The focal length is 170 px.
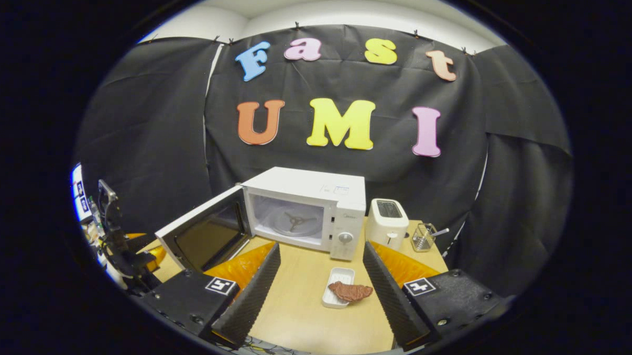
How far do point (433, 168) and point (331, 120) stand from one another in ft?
2.118

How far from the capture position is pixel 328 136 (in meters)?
0.892

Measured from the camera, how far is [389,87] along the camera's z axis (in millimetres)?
743

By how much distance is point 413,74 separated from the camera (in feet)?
2.170

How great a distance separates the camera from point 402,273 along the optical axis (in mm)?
83

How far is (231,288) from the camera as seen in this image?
6.2 centimetres

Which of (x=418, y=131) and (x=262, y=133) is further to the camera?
(x=262, y=133)

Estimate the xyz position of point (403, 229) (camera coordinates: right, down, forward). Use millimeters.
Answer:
(298, 201, 492)

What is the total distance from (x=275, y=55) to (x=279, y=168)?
85.0 cm

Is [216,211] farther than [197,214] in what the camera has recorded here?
Yes

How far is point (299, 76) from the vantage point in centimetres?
81.8

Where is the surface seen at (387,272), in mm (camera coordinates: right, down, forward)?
(47, 71, 87)

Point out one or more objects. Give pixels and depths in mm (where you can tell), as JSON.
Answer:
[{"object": "open door", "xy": [206, 232], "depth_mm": 377}, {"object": "wire utensil holder", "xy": [424, 237]}, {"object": "white toaster", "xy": [388, 223], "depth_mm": 507}, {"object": "microwave", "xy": [305, 208]}, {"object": "food", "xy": [351, 290], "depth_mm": 333}]

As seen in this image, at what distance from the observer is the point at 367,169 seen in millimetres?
870

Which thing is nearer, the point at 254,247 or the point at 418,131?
the point at 254,247

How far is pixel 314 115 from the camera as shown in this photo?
2.862 ft

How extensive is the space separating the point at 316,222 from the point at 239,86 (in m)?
1.072

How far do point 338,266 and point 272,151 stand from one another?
0.771 meters
